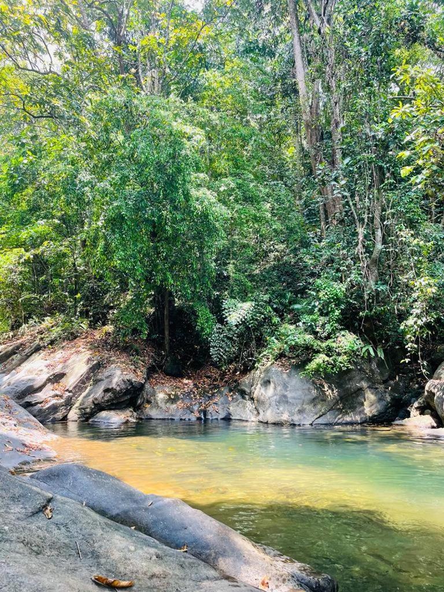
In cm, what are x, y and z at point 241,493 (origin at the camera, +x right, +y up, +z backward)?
(24, -245, -513)

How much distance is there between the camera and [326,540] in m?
3.69

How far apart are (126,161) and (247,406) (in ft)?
25.9

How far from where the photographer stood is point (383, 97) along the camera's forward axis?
11.4 meters

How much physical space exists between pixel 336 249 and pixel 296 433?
595cm

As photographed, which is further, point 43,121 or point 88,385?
point 43,121

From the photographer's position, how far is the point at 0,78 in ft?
50.5

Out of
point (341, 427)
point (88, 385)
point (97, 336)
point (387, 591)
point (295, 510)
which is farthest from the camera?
point (97, 336)

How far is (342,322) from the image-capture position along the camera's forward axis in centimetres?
1234

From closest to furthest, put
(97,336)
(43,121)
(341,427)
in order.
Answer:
(341,427), (97,336), (43,121)

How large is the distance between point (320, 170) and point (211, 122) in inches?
184

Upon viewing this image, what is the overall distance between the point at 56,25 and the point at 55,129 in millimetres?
3888

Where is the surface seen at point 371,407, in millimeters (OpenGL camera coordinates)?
(3946, -2938, -10930)

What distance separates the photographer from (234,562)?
2740 mm

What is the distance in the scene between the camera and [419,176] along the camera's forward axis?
20.3 feet

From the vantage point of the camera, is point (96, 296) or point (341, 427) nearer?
point (341, 427)

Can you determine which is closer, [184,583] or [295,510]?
[184,583]

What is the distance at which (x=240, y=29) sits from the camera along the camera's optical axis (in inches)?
768

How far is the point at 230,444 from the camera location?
27.0ft

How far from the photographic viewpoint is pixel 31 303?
17.8 metres

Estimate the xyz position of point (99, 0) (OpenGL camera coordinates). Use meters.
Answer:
(-4.87, 11.75, -16.48)

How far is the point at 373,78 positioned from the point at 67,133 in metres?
10.6

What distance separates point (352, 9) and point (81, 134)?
31.4 feet
